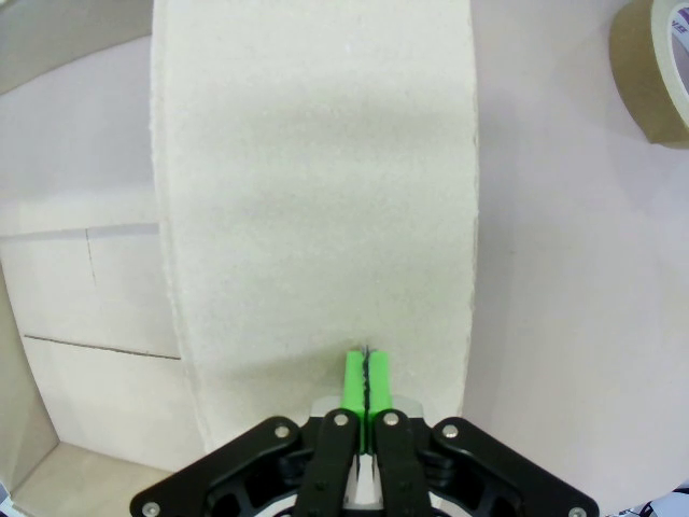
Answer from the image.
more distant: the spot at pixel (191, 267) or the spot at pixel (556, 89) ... The spot at pixel (556, 89)
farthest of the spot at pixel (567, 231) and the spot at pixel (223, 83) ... The spot at pixel (567, 231)
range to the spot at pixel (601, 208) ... 20.4 centimetres
